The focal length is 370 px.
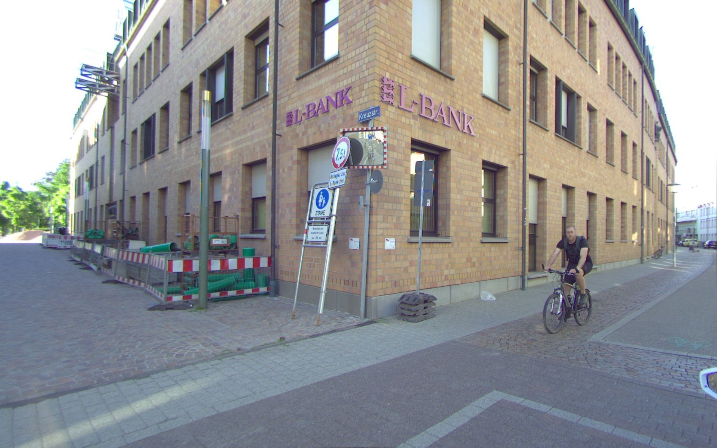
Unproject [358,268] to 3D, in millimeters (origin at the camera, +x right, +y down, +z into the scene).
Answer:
(-54, 790, 7150)

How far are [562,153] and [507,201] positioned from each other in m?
5.16

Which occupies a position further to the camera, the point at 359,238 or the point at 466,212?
the point at 466,212

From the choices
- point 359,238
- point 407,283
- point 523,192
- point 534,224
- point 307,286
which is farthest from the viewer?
point 534,224

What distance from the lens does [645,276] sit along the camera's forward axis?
1501 cm

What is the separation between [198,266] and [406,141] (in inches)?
204

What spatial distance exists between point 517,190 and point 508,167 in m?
0.89

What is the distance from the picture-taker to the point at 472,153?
9532mm

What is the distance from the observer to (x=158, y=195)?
17682mm

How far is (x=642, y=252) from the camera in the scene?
2613cm

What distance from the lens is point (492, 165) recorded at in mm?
10972

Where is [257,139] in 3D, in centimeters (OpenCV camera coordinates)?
(-292, -235, 1032)

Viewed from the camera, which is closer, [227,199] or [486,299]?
[486,299]

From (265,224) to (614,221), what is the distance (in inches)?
741

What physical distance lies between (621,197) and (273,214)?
20382 mm

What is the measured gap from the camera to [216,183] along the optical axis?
13174 mm

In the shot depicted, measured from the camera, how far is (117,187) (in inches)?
949

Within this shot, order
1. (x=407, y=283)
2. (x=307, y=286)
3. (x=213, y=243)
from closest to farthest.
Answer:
(x=407, y=283), (x=307, y=286), (x=213, y=243)

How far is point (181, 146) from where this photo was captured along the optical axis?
15.1m

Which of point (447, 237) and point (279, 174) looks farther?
point (279, 174)

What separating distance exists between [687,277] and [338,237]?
47.1 ft

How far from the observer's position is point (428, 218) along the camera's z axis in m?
9.14

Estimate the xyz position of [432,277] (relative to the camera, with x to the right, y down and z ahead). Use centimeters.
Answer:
(160, 110, 830)
